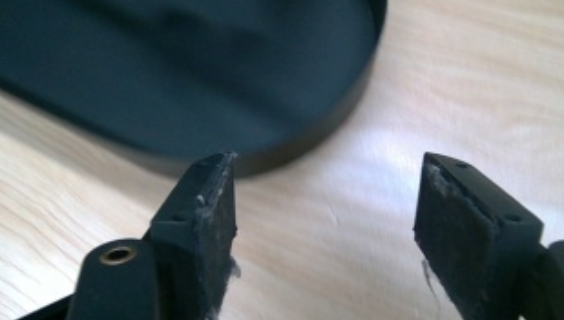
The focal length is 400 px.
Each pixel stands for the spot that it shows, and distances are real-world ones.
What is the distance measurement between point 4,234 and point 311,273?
13.5cm

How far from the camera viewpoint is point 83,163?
185mm

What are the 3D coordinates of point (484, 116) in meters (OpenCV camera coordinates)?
(0.092, -0.020, 0.176)

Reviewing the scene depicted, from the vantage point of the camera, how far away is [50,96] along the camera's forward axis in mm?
197

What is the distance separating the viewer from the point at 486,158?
0.169 metres

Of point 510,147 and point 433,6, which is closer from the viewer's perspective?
point 510,147

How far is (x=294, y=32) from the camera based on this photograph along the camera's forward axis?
0.199 meters

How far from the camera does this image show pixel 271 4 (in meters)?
0.206

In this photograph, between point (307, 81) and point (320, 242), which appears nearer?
point (320, 242)

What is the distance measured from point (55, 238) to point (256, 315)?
94mm

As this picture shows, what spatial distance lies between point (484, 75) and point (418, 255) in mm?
91

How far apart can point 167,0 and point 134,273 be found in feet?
0.600

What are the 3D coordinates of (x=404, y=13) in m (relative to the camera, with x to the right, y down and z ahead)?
(0.062, -0.074, 0.200)

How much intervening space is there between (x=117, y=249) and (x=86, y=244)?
0.381ft

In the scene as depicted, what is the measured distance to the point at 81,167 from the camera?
0.603 ft

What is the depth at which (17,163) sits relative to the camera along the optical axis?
187mm

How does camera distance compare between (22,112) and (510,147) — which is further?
(22,112)

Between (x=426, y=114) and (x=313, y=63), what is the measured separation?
0.058m

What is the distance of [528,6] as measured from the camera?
0.196m

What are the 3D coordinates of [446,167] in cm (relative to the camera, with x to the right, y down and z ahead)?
(3.8, 0.2, 9.1)

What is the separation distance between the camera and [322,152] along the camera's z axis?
176mm
